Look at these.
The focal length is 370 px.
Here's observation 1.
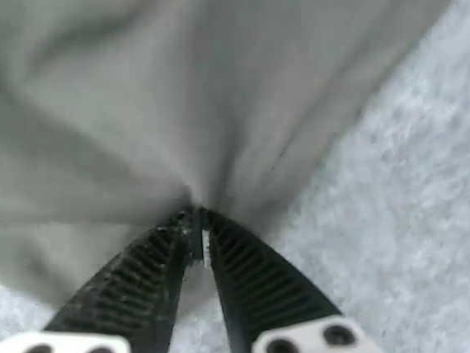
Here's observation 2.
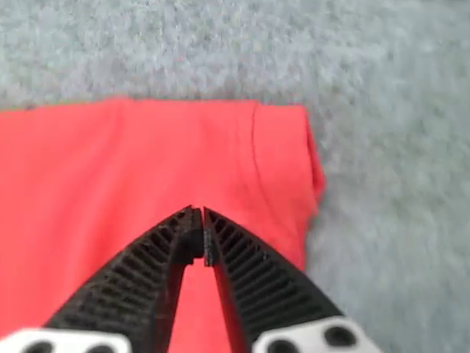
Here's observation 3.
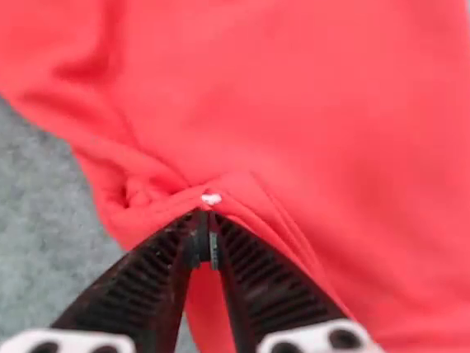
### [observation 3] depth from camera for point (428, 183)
14.5 cm.

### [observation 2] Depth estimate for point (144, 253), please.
10.4 cm.

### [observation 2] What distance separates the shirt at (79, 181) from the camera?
16.8 cm.

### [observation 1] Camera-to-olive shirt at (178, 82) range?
11.5 cm.

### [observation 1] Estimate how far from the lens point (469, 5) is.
11.8 cm.

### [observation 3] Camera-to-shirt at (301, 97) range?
13.1 cm.

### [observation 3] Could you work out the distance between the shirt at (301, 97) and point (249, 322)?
7.9 cm.

